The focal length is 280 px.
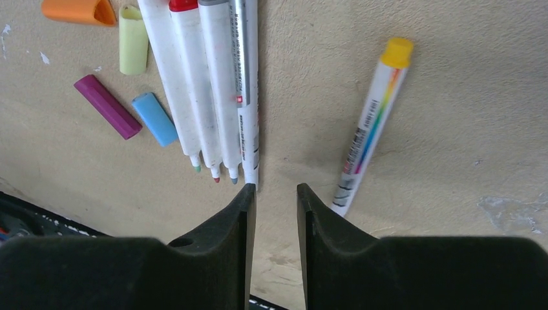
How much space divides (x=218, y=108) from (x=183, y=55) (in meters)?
0.028

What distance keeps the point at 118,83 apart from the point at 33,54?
5.6 cm

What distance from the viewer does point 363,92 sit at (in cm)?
12.0

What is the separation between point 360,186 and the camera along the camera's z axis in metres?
0.157

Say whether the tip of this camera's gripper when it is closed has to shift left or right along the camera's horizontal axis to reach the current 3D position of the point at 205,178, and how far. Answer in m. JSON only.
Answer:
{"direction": "left", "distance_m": 0.050}

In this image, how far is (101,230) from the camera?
1.057ft

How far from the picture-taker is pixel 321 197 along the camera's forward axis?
0.173 m

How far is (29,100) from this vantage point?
19.3 centimetres

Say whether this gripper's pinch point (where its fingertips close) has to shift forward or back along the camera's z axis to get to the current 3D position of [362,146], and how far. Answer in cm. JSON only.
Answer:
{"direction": "back", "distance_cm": 1.8}

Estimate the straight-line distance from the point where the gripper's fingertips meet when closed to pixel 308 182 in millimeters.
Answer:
26

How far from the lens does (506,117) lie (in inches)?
4.30

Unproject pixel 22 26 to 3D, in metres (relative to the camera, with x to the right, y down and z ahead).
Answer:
(-0.139, -0.072, 0.150)

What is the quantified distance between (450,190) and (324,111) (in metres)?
0.077

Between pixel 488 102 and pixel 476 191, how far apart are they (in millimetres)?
50

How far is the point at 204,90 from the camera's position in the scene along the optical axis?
13.0cm

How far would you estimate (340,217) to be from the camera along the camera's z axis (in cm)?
9.7

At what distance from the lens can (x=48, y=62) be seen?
0.162 meters

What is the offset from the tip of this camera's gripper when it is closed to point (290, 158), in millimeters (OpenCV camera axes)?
(8, -16, 8)

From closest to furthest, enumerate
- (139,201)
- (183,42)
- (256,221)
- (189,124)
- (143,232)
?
(183,42) < (189,124) < (256,221) < (139,201) < (143,232)

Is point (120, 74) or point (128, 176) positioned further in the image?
point (128, 176)

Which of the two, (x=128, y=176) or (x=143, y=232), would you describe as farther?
(x=143, y=232)

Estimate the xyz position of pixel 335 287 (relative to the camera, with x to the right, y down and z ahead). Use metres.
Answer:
(0.012, 0.027, 0.058)

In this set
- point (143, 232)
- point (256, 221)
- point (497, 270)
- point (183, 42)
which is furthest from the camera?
point (143, 232)

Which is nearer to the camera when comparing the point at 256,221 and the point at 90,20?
the point at 90,20

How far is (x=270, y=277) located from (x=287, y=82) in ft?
0.687

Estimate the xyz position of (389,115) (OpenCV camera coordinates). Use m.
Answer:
(0.049, -0.019, 0.123)
